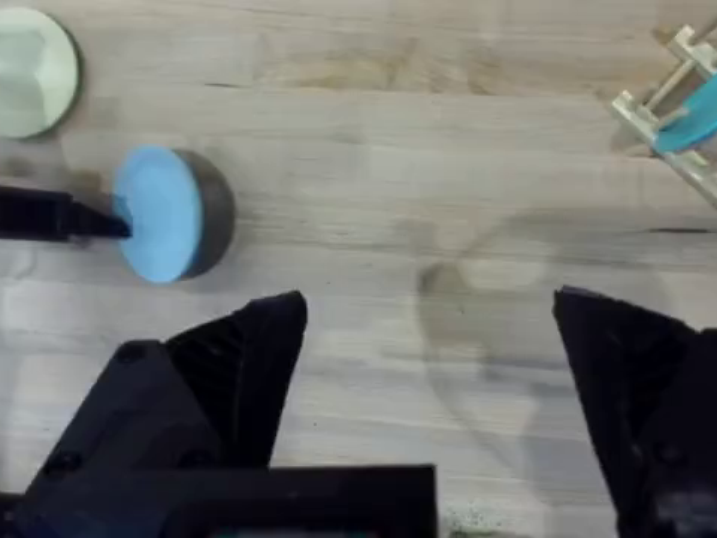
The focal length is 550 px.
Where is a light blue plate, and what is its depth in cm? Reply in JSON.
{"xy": [159, 206], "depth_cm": 45.8}
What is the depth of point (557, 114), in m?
0.450
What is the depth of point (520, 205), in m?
0.454
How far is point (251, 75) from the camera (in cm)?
47.2
